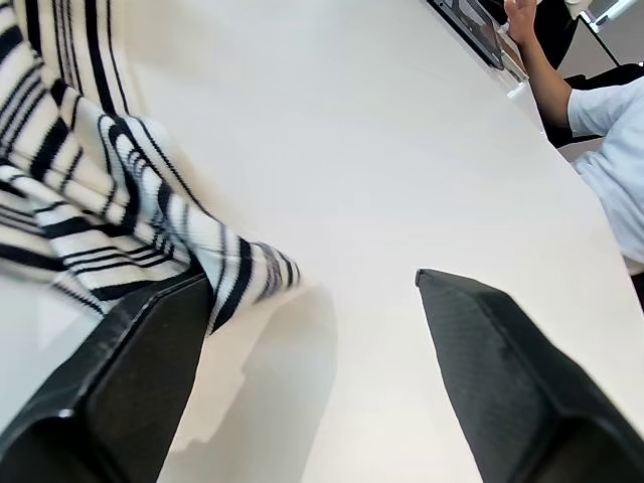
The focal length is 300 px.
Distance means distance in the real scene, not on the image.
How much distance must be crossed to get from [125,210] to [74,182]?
0.59 inches

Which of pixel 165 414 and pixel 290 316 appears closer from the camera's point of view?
pixel 165 414

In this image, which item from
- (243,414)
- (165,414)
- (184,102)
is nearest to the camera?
(165,414)

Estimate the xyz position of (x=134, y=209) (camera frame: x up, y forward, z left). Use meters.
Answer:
(0.015, 0.095, 0.057)

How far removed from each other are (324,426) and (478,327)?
7.2 cm

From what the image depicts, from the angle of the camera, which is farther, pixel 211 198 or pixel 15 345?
pixel 211 198

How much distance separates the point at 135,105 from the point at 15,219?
6.2 cm

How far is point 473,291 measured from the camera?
0.234ft

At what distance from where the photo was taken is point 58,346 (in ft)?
0.264

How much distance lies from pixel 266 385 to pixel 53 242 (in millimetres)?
75

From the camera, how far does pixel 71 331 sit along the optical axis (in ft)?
0.269

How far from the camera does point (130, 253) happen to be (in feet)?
0.301

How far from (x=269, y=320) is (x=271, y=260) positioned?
0.86 inches

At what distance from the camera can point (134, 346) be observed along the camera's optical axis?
59 millimetres

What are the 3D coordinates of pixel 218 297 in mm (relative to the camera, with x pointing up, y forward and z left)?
(-12, 93, 30)

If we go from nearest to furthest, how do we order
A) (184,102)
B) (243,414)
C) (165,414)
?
(165,414)
(243,414)
(184,102)

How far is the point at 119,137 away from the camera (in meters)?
0.102

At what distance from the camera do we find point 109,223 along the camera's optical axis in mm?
91

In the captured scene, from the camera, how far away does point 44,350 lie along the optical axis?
3.11 inches

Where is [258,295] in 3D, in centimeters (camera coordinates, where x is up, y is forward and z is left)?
(-1.3, 10.3, 2.1)

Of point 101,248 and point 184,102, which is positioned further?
point 184,102

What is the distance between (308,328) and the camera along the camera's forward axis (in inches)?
4.74

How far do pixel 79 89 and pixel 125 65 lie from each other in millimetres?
28
